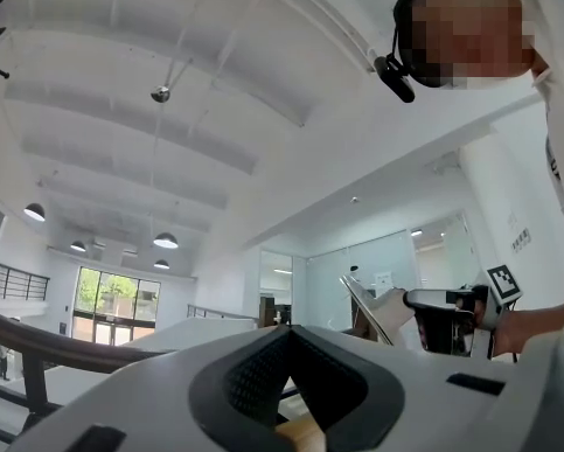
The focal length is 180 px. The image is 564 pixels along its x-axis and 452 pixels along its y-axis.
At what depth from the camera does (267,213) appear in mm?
2484

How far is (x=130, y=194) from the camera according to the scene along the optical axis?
3.416 meters

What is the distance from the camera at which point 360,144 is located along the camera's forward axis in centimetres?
146.3

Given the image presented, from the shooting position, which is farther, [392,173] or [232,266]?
[232,266]

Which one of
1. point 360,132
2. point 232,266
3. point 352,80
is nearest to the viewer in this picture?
point 360,132

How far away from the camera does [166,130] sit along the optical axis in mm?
2444

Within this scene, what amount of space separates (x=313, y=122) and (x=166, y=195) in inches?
136.40

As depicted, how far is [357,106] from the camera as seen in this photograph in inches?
62.39

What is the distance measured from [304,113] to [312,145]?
27.22 inches

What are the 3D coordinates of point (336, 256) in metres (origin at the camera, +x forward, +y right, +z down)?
(3.638, 1.179, 0.648)

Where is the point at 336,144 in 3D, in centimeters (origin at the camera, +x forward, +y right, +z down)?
(171.5, 56.4, -85.9)

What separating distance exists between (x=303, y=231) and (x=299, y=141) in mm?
2518

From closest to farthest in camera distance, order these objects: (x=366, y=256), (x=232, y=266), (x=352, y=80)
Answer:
(x=352, y=80)
(x=366, y=256)
(x=232, y=266)

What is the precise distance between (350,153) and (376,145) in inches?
10.19

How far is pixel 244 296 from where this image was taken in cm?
307.2

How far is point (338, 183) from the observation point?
156.6 centimetres

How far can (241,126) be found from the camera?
254.2cm

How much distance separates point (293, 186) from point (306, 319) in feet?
10.226

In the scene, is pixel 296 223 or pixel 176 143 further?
pixel 176 143

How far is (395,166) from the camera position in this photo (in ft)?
3.972

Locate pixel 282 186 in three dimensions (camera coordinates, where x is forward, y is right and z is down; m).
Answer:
(2.363, -0.001, -0.538)

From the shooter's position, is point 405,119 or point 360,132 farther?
point 360,132

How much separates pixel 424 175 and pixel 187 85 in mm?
3952
